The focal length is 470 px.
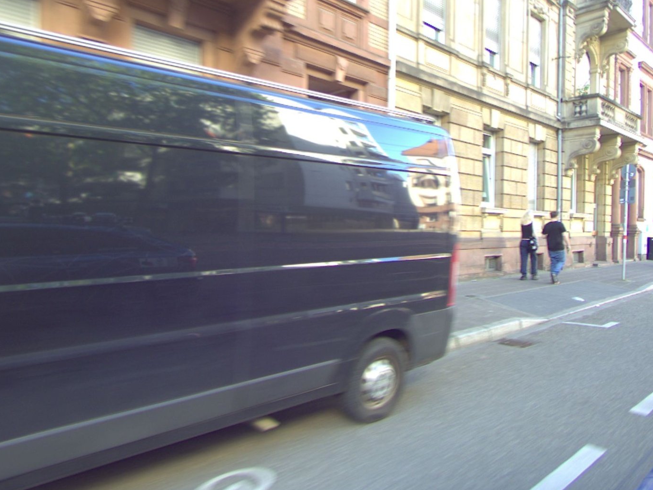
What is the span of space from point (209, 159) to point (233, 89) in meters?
0.44

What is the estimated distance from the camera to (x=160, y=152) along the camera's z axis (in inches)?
97.0

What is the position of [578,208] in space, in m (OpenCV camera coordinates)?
(8.92, -1.25, 17.41)

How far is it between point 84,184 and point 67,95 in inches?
16.0

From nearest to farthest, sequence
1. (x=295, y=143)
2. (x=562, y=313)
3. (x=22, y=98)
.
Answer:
(x=22, y=98) < (x=295, y=143) < (x=562, y=313)

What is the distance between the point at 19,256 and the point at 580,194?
1856cm

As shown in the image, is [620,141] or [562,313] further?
[620,141]

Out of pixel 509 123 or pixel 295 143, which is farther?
pixel 509 123

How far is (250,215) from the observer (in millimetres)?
2810

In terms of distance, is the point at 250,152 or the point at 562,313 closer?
the point at 250,152

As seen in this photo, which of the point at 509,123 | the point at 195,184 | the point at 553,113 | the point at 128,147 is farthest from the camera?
the point at 553,113

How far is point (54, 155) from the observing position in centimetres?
209

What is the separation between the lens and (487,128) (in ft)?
43.2

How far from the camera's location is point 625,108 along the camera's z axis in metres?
16.7

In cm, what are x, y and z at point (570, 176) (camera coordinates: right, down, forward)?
(798, -218, 1601)

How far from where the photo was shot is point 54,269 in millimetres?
2140

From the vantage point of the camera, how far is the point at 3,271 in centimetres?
200

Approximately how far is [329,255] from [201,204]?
1027mm

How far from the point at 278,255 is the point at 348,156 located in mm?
898

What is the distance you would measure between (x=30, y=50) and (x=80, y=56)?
0.21 m

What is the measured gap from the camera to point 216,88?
2672 millimetres

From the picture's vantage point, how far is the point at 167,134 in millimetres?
2496

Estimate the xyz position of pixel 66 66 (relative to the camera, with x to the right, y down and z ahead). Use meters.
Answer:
(-1.24, -0.81, 2.14)
